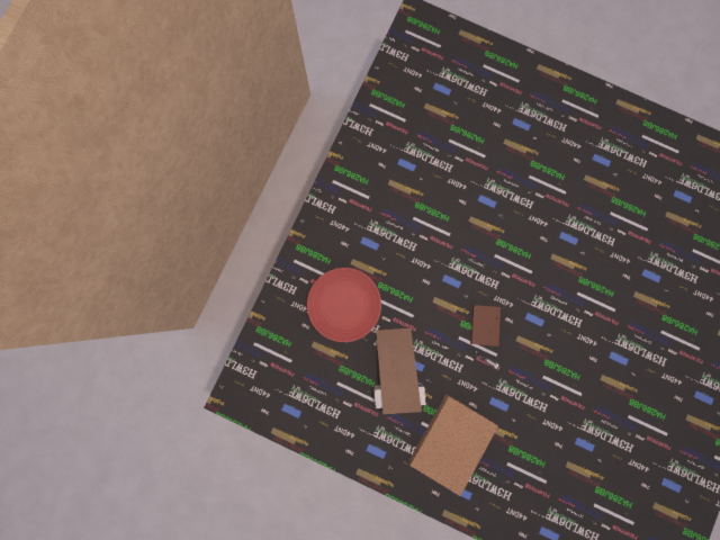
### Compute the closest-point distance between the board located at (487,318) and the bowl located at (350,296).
About 19.6 cm

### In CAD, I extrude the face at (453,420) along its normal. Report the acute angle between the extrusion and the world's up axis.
About 0°

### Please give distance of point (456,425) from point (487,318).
About 22.6 cm

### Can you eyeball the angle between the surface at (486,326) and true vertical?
About 89°

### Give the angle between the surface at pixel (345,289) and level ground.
About 3°

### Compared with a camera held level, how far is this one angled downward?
About 84°

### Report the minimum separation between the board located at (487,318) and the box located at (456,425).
About 11.6 cm

